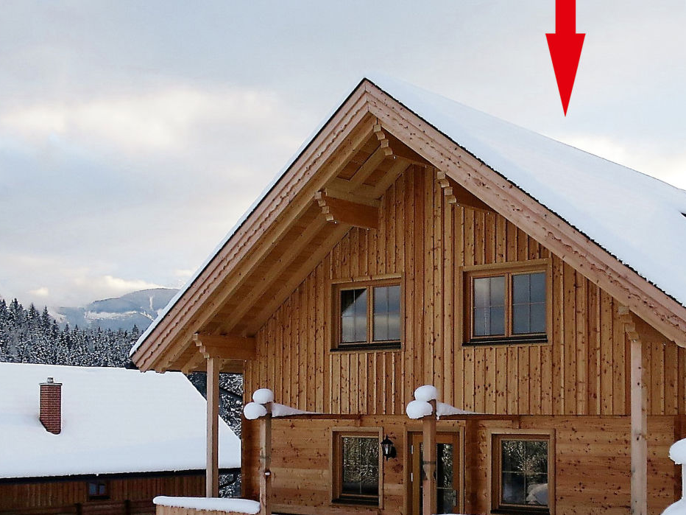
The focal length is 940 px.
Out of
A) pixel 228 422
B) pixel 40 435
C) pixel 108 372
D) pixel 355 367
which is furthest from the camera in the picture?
pixel 228 422

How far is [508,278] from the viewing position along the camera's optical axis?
554 inches

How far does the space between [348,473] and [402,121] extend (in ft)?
20.6

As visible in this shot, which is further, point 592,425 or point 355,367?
point 355,367

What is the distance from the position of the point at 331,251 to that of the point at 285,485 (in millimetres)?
4316

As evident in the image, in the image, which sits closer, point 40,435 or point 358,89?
point 358,89

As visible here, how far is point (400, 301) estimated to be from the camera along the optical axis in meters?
15.3

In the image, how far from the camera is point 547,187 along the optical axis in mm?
12288

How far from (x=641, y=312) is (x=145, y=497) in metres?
23.6

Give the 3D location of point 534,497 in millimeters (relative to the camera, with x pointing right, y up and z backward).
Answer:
(2860, -3583, -13768)

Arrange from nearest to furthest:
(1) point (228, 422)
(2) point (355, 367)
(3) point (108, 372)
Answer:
(2) point (355, 367)
(3) point (108, 372)
(1) point (228, 422)

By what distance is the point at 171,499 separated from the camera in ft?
52.3

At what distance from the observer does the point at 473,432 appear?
14.5 metres

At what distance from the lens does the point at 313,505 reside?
1629 centimetres

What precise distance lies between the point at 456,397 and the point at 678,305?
425 cm

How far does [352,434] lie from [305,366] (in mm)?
1426

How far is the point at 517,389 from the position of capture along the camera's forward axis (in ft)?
44.2

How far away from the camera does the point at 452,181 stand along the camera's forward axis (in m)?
14.2

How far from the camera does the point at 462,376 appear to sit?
1402 centimetres

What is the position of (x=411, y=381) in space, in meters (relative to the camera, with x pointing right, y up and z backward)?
(1.08, -1.93, -14.65)

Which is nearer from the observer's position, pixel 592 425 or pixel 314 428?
pixel 592 425

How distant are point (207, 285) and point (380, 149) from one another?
363 centimetres

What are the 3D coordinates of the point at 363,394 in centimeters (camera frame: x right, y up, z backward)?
(34, -224, -1537)
